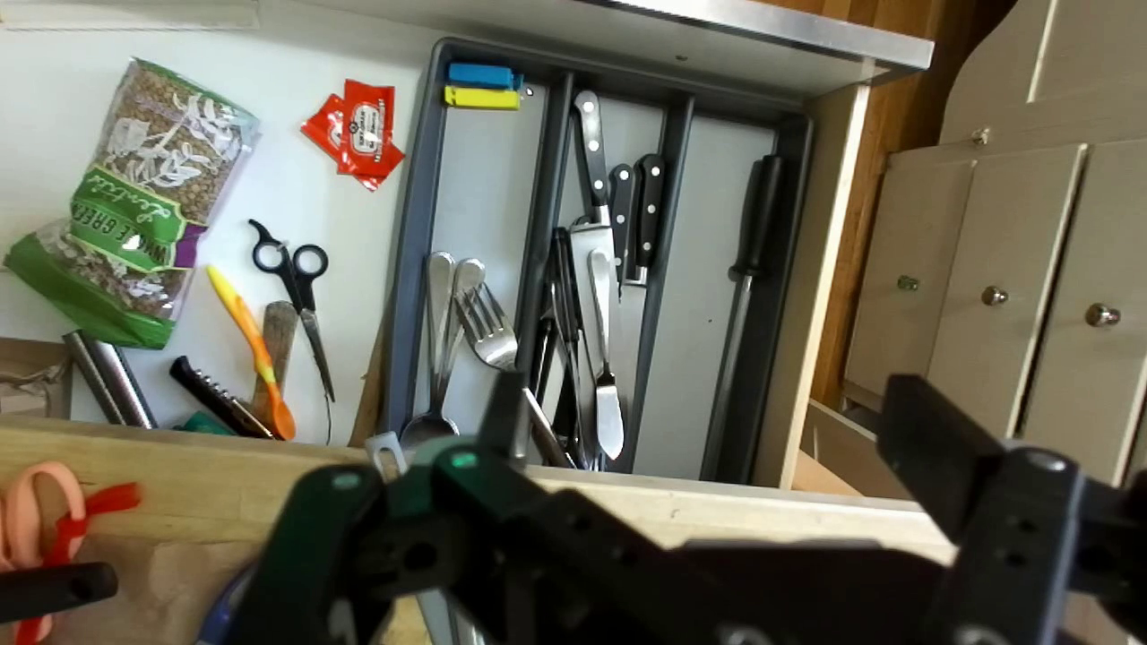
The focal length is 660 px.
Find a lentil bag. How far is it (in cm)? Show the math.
Location: (105, 261)
Edges: (73, 320), (217, 95)
Size in pixels = √((217 − 73)² + (320 − 95)²) = 267 px
True size ≈ 21.5 cm
Distance = focal length × true size ÷ size in pixels = 660 × 21.5 ÷ 267 = 53.1 cm
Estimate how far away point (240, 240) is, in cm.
56.6
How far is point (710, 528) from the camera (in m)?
0.463
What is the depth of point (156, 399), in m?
0.575
